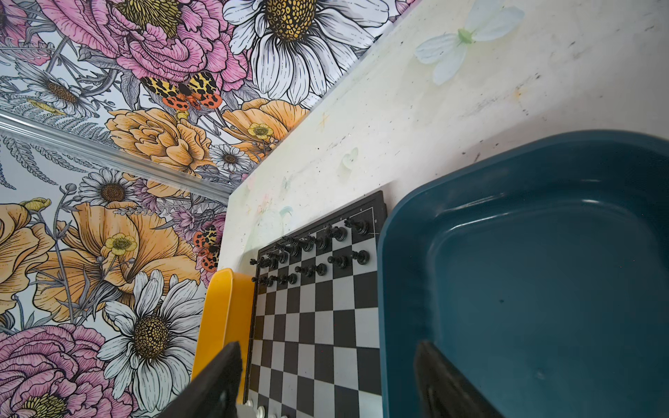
The blue tray at pixel 542,289 is positioned to the gripper's right.
Counting only the direction the gripper points, the blue tray at pixel 542,289 is ahead of the jaw tips by 0.064 metres.
The gap from the gripper tips to the black chessmen at pixel 307,246 is around 0.265 metres.
The left/right displacement of the board at pixel 314,326 relative to the tool tip is 0.015 metres to the left.
The board at pixel 314,326 lies ahead of the gripper tips, along the gripper axis, by 0.157 metres.
